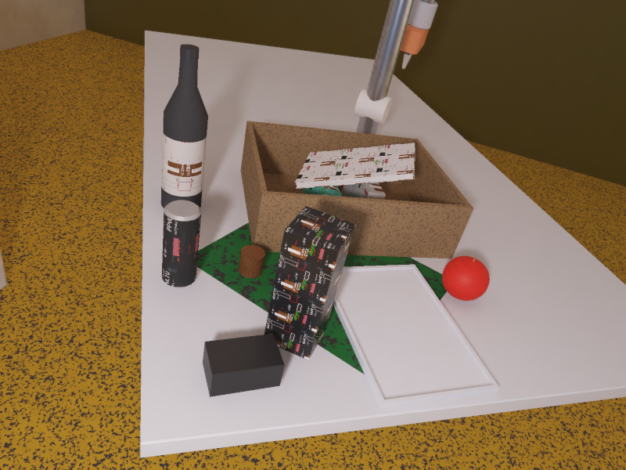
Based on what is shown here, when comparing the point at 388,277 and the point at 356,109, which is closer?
the point at 388,277

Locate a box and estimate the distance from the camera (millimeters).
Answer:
[307,280], 651 millimeters

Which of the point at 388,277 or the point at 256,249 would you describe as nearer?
the point at 256,249

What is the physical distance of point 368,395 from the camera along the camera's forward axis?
2.271 ft

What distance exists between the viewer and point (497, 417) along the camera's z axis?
1617mm

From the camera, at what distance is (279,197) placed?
85.0 centimetres

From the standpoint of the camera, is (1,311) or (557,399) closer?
(557,399)

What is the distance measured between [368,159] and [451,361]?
0.436 meters

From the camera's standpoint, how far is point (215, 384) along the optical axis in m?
0.629

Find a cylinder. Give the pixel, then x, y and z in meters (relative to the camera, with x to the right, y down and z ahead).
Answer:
(251, 261), at (-0.100, 0.043, 0.824)

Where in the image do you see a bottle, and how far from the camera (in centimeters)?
(184, 135), 86.7 centimeters

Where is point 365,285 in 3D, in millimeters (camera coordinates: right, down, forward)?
(92, 88, 883)

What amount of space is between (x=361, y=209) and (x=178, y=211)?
1.074 ft

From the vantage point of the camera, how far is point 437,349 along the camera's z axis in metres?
0.786

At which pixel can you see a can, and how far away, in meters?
(181,243), 0.740 meters

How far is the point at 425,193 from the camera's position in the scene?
3.651 ft

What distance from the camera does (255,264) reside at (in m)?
0.829

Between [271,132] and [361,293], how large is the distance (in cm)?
43.1

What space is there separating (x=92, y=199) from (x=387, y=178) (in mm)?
1638

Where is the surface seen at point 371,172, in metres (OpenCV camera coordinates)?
(0.111, -0.118, 0.959)

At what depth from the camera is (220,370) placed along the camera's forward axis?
2.048 ft
